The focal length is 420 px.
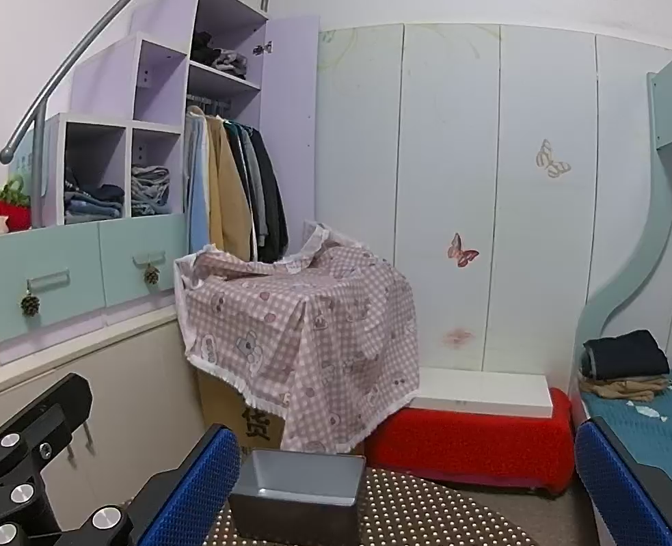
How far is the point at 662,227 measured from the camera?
1.273 meters

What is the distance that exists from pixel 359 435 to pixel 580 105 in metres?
1.468

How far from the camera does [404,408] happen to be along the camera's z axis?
145.5 cm

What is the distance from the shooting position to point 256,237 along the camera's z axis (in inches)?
62.86

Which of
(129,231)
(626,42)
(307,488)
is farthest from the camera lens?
(626,42)

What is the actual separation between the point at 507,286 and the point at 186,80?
1442mm

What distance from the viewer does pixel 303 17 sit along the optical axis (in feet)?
5.494

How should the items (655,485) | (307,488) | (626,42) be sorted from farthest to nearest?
(626,42) → (307,488) → (655,485)

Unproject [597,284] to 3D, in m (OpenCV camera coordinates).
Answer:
(1.016, 0.028, 1.433)

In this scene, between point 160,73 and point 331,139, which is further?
point 331,139

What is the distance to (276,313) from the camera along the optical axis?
42.66 inches

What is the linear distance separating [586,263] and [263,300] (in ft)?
3.978

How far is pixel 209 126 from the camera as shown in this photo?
140.5cm

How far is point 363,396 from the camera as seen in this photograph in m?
1.325

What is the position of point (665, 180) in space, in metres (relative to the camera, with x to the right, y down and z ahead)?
(1.244, -0.400, 1.243)

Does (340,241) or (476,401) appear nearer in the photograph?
(476,401)

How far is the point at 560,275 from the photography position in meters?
1.491

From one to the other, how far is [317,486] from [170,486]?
0.445 meters

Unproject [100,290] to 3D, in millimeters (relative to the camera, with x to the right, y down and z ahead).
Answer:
(-668, 34, 1060)

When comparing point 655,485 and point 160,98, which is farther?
point 160,98

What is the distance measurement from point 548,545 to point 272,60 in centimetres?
220.5

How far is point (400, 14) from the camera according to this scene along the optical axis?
1589 millimetres

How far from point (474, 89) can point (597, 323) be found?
1.061 meters
